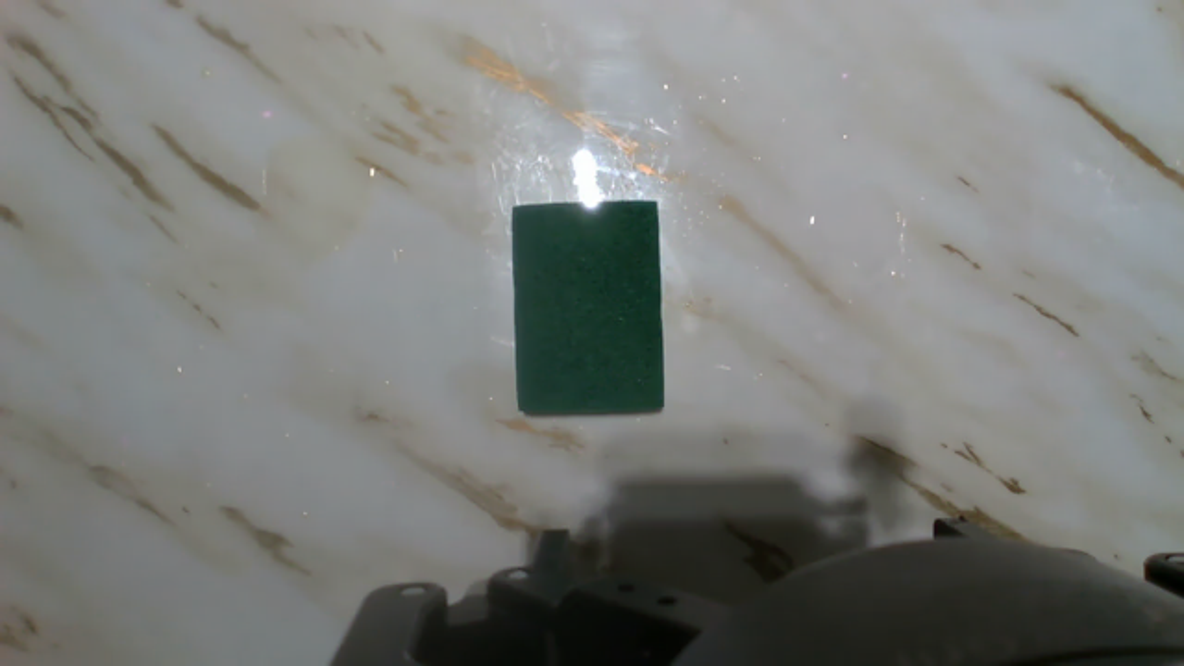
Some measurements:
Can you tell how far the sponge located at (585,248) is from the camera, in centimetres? In this image, the depth of the sponge located at (585,248) is roughly 39.6 cm.
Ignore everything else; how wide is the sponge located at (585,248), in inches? A gripper closing on the sponge located at (585,248) needs an opening of about 2.7 in.
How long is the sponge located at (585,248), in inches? The real-world length of the sponge located at (585,248) comes to approximately 3.9 in.
